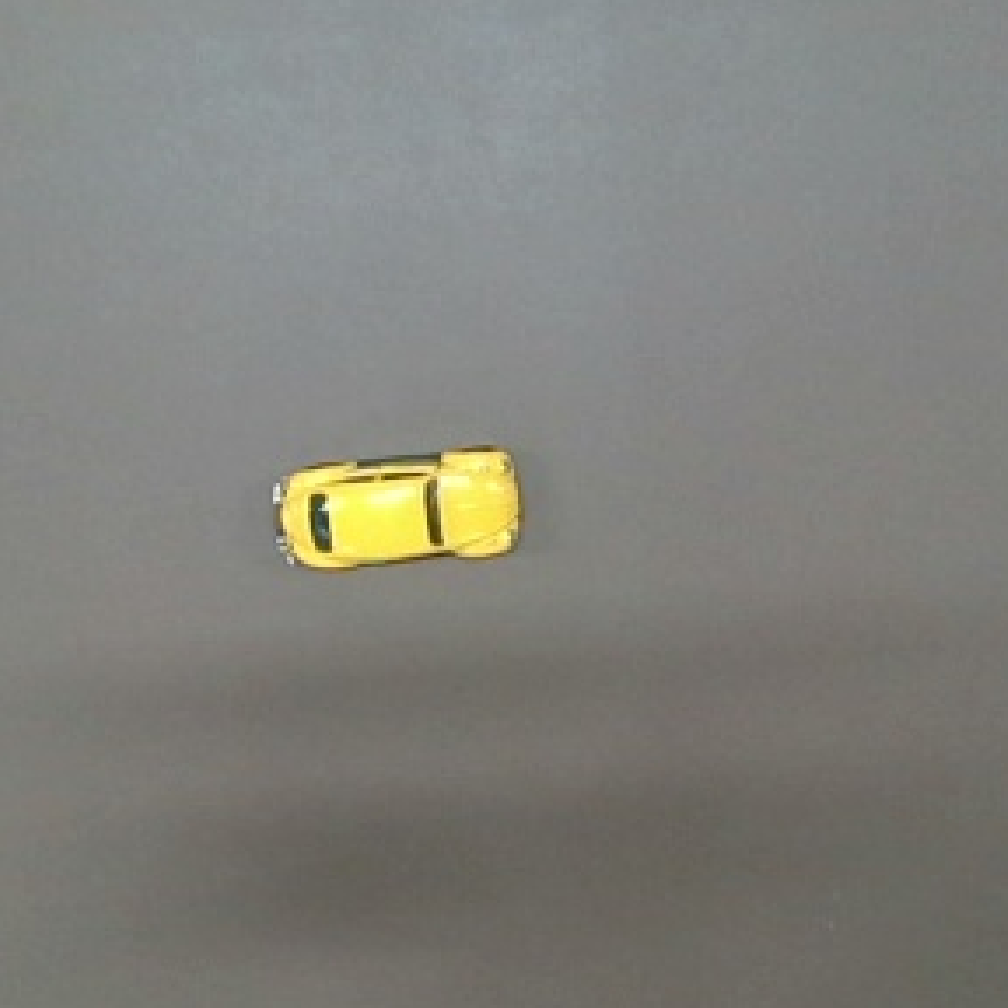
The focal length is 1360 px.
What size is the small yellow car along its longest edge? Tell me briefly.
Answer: Looks like 10.7 cm.
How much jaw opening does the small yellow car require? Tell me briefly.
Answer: 4.4 cm, roughly.
